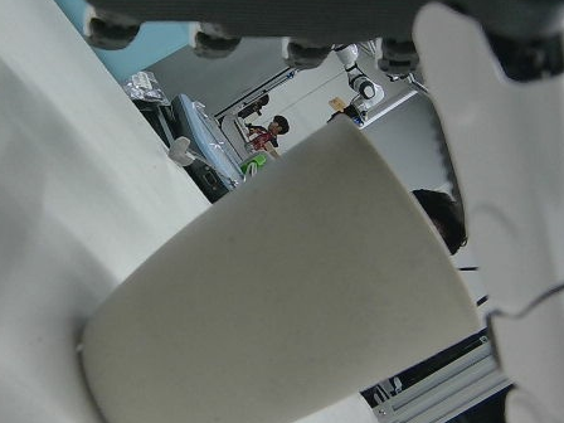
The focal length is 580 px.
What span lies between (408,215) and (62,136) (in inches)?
7.56

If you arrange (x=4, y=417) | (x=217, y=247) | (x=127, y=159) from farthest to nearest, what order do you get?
(x=127, y=159), (x=217, y=247), (x=4, y=417)

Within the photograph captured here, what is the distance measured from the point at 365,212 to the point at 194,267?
4.8cm

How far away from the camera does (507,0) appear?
0.068 m

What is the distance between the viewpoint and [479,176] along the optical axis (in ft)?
0.263

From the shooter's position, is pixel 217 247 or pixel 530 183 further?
pixel 217 247

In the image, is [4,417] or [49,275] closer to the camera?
[4,417]

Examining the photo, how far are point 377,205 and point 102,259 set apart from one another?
137mm

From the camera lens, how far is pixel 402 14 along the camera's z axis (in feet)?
0.297

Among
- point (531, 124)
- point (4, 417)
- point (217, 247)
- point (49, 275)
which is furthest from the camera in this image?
point (49, 275)

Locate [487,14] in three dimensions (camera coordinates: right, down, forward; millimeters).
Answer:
(25, -24, 71)

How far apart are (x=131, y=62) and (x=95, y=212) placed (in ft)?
0.802

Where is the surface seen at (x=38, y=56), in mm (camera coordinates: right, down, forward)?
(-133, -85, 307)

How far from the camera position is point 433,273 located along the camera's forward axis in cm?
14.1

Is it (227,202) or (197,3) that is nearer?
(197,3)

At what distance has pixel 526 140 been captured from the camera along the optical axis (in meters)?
0.074

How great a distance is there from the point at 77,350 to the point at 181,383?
4.3 centimetres

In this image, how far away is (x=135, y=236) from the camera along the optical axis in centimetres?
29.1

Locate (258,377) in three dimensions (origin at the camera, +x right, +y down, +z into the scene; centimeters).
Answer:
(-0.6, 4.2, 15.1)

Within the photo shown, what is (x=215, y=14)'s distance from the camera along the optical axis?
3.53 inches

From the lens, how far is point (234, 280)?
0.150m

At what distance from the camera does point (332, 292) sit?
143 mm

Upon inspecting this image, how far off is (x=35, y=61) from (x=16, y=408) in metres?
0.217
